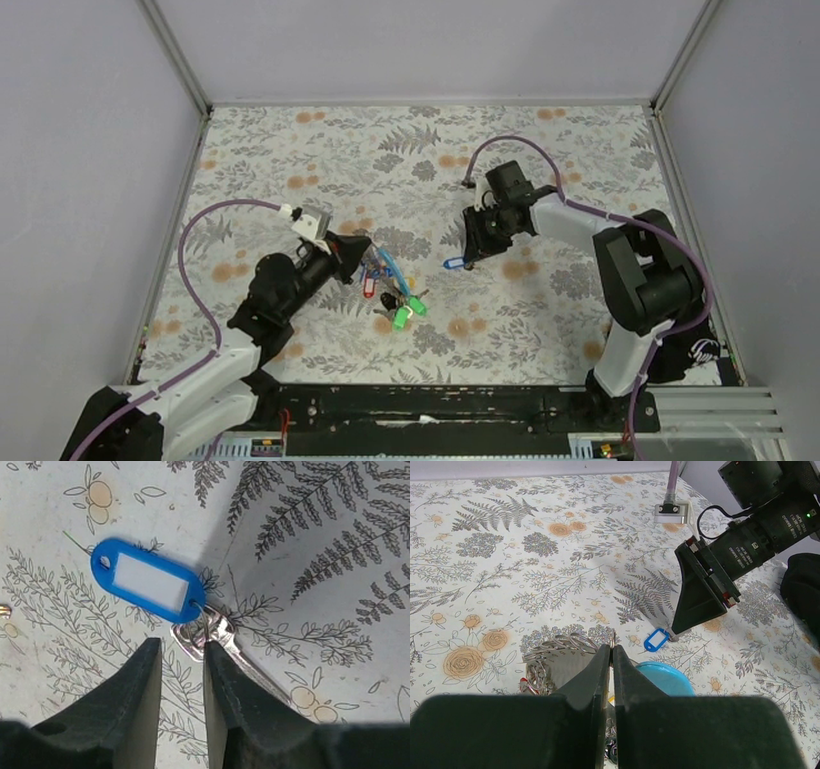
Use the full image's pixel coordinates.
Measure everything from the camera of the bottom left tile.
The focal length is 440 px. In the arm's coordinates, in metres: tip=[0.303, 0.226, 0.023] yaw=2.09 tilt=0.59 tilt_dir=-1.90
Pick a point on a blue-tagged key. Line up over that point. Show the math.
Blue-tagged key: at (147, 580)
Going straight down, the gripper lands at: (201, 625)
Gap right in the picture ≈ -0.022 m
Gap up in the picture ≈ 0.015 m
Picture right, in the arm's axes = (cos(yaw), sin(yaw)) = (cos(2.09), sin(2.09)) = (-0.496, 0.868)
Picture up, in the arm's axes = (-sin(yaw), cos(yaw)) = (-0.868, -0.496)
Move = gap right × picture right + gap up × picture up = -0.022 × (-0.496, 0.868) + 0.015 × (-0.868, -0.496) = (-0.002, -0.027) m
Target = tip + move = (0.303, 0.226) + (-0.002, -0.027) = (0.301, 0.199) m
Length of the move = √((-0.002)² + (-0.027)²) = 0.027 m
Lined up already (within 0.02 m)? 0.027 ≥ 0.02, so no
